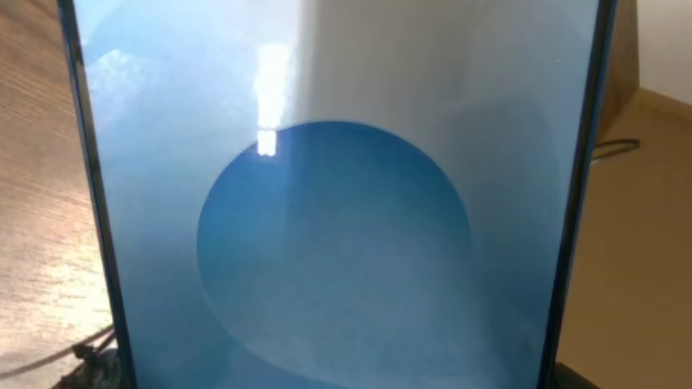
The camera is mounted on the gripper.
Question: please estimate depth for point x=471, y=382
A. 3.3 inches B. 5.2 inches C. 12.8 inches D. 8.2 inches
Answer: A

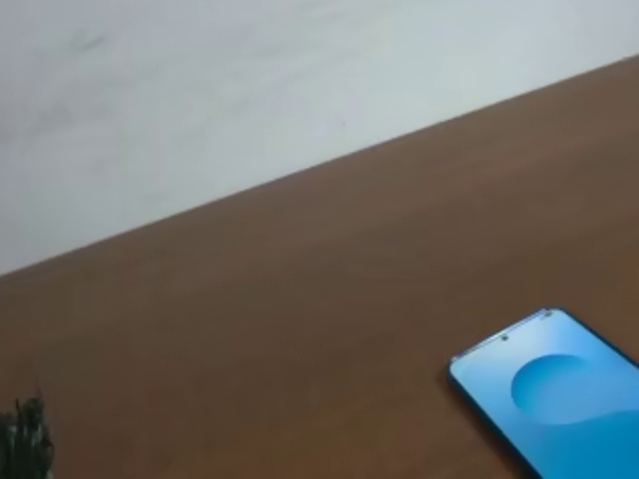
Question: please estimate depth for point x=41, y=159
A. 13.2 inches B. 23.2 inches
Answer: B

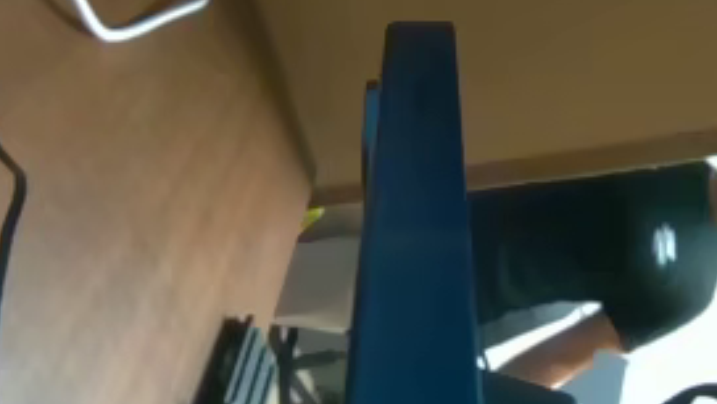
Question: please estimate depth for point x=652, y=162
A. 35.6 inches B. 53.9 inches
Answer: A

